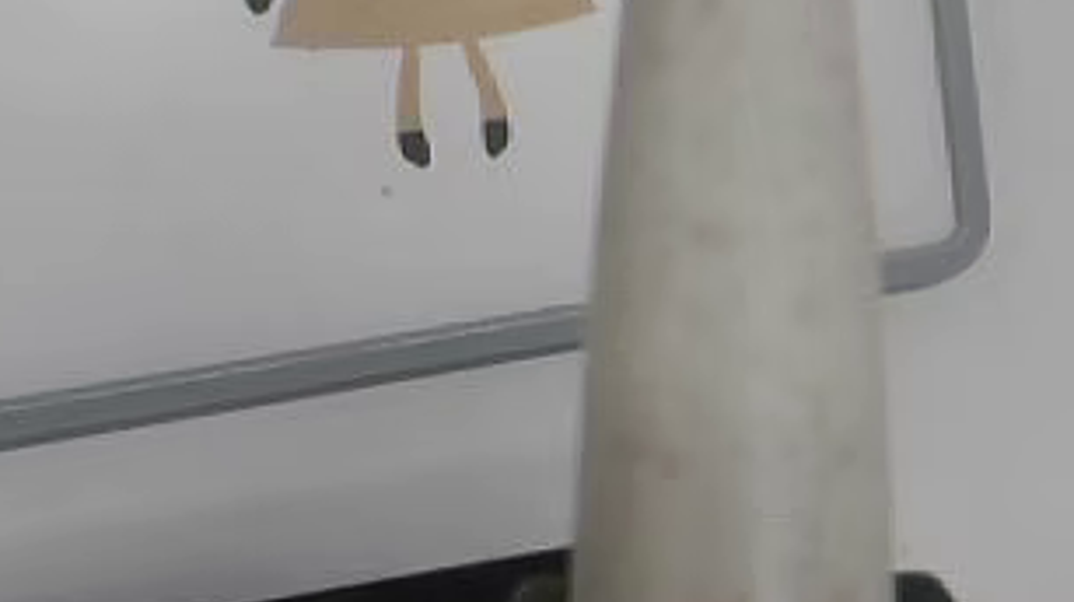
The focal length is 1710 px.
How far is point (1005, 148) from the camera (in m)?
0.368
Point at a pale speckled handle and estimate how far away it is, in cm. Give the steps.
Position in the image: (732, 565)
Edges: (589, 423), (883, 423)
Size in the image = 883 - 589 = 294 px
Real size ≈ 1.6 cm
Depth = focal length × real size / size in the image = 1710 × 1.6 / 294 = 9.3 cm
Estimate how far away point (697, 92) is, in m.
0.091
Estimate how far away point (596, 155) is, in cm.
33.6
